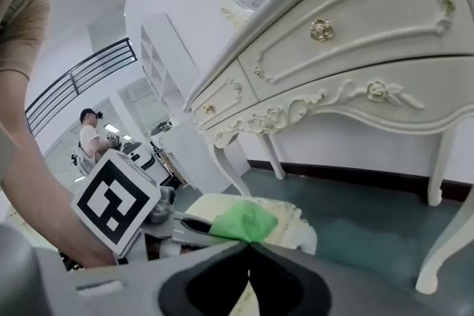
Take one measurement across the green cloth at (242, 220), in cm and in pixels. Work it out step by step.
Physical size ≈ 8.3 cm
Endpoints: (219, 216), (276, 226)
Size in pixels = √((276 - 219)² + (226 - 216)²) = 58 px
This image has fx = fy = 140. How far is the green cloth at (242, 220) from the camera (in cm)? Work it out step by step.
Depth = focal length × physical size / size in pixels = 140 × 8.3 / 58 = 20.0 cm
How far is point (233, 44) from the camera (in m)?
0.244
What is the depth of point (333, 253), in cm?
49.8
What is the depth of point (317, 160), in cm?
85.3
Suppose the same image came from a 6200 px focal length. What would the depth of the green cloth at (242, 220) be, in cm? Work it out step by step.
Depth = focal length × physical size / size in pixels = 6200 × 8.3 / 58 = 887.2 cm
